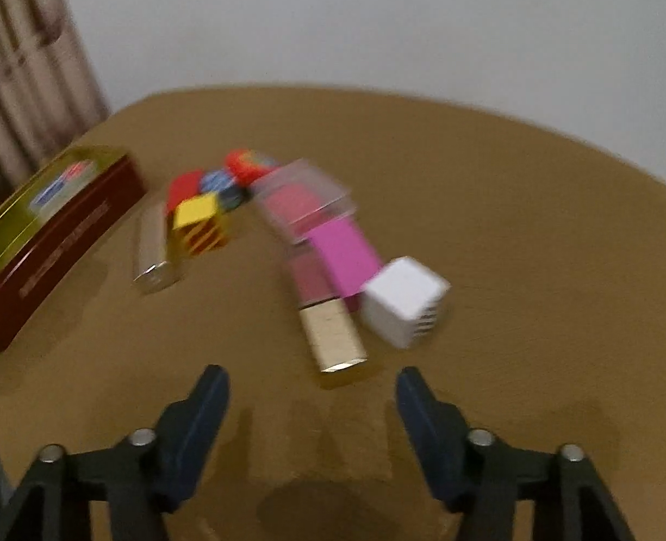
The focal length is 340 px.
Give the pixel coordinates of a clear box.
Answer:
[304,201]

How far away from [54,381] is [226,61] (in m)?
0.574

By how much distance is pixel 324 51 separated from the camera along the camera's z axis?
448 millimetres

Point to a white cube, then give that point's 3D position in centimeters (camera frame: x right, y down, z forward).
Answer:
[404,300], at (3.5, 1.5, 15.9)

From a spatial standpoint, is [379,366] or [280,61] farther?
[280,61]

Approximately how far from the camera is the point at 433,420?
8.3 centimetres

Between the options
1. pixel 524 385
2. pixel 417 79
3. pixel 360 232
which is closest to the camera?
pixel 524 385

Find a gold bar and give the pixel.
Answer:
[334, 337]

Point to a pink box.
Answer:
(344,256)

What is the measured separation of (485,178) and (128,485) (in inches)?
11.95

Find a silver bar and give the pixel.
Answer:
(153, 253)

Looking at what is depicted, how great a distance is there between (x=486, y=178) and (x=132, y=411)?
312mm

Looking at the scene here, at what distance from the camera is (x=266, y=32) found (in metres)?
0.447

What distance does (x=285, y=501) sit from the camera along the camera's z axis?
12.2 centimetres

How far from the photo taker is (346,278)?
7.41 inches

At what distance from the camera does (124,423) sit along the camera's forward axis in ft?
0.474

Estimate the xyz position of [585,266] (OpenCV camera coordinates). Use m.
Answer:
(0.184, -0.004, 0.193)

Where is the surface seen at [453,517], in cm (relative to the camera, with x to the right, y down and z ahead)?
(5.5, 10.8, 11.1)

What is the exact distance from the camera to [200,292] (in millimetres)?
202

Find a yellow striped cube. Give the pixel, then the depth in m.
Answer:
(199,223), 0.218 m

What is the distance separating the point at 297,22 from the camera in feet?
1.389

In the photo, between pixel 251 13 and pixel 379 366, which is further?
pixel 251 13

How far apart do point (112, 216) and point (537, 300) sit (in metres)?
0.350
